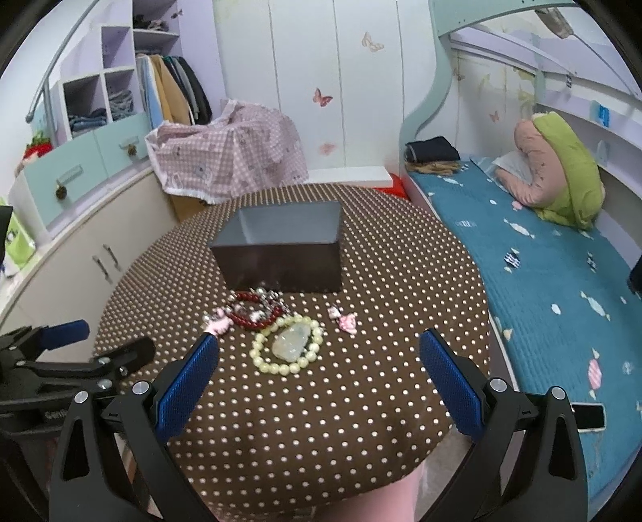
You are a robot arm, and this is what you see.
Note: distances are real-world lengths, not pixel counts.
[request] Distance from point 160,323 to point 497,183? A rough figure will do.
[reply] 1699 millimeters
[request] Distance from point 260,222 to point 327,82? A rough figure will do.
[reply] 1472 millimeters
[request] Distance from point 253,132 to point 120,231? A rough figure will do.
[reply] 703 millimeters
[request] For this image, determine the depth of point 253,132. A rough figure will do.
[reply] 954 millimeters
